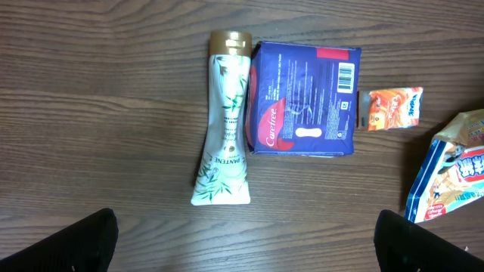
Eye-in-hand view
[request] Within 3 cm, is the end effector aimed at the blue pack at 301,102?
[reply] No.
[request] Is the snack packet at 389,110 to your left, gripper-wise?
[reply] No.
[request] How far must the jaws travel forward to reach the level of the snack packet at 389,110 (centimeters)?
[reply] 22.1 cm.
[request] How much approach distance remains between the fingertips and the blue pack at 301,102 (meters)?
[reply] 0.186 m.
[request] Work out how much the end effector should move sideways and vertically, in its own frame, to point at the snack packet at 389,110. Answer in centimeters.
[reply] 18.5 cm right and 3.4 cm down.
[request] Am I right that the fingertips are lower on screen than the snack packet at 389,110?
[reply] Yes.
